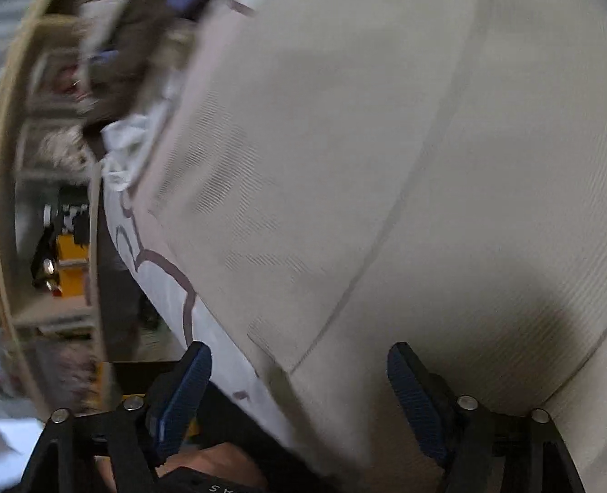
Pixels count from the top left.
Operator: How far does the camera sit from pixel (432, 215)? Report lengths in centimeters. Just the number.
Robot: 10.4
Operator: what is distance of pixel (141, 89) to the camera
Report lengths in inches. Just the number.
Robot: 9.4
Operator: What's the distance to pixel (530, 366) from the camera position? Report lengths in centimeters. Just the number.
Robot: 7.3
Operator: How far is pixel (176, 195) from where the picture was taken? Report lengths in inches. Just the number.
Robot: 8.9
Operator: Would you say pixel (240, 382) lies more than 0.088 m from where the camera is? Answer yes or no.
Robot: Yes.
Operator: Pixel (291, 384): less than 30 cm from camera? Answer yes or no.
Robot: Yes.
